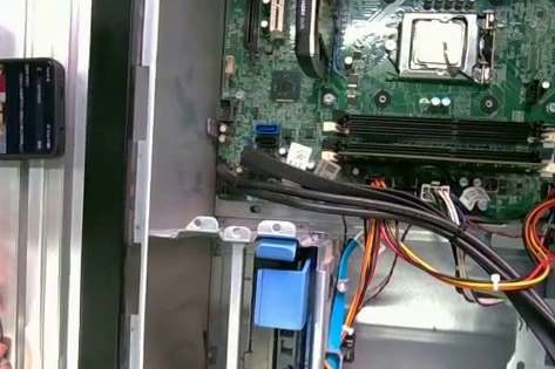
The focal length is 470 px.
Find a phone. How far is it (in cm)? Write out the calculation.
Position in the image: (5, 114)
Edges: (4, 60), (4, 158)
Size in pixels = 158 - 60 = 98 px
True size ~ 7.9 cm
Depth = focal length * true size / size in pixels = 470 * 7.9 / 98 = 37.9 cm
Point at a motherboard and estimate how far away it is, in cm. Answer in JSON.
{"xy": [408, 73], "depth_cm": 32.6}
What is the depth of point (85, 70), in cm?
37.5
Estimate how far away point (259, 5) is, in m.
0.335
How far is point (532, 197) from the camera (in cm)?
32.5
